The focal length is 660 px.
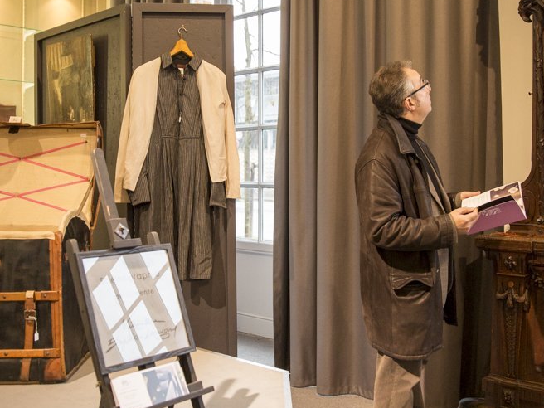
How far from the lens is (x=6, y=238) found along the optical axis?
81.8 inches

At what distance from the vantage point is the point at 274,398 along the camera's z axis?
1829 millimetres

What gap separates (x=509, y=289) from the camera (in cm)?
268

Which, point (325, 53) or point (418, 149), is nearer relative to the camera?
point (418, 149)

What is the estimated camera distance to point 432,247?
2.07 metres

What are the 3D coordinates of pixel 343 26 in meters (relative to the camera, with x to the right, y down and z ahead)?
(0.36, -0.90, 3.32)

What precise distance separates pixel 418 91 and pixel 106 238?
87.2 inches

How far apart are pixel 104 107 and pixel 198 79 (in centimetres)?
79

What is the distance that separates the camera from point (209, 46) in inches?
125

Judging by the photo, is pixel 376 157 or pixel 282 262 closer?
pixel 376 157

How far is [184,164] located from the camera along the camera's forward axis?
3.08 metres

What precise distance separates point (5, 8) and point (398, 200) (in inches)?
150

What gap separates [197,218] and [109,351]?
171 cm

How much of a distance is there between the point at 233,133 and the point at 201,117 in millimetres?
168

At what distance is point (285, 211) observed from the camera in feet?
11.9

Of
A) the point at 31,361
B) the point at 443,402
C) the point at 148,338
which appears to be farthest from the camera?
the point at 443,402

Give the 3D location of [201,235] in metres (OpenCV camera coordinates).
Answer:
(-0.32, 0.14, 3.06)

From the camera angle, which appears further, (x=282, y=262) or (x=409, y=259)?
(x=282, y=262)

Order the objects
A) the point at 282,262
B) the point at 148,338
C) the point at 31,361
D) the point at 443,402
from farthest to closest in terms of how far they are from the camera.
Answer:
the point at 282,262, the point at 443,402, the point at 31,361, the point at 148,338

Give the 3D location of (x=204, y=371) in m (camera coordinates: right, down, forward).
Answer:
(-0.21, 0.52, 2.10)

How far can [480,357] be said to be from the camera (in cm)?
307

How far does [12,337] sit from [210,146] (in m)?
1.30

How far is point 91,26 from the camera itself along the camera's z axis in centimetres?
363
